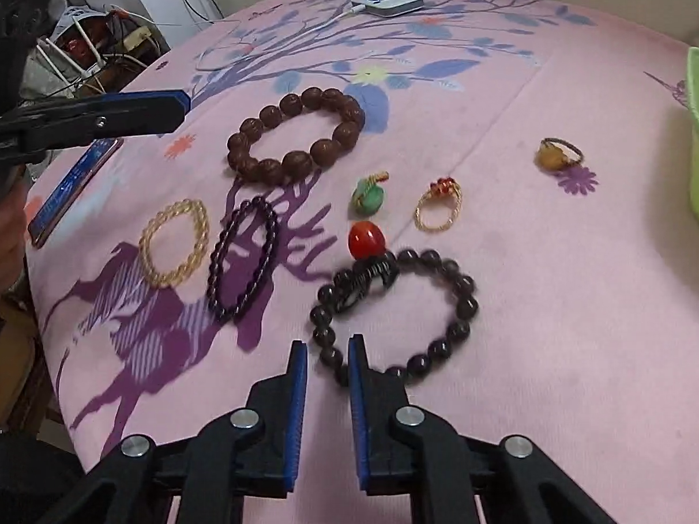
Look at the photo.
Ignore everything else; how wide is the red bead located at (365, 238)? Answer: 1.4cm.
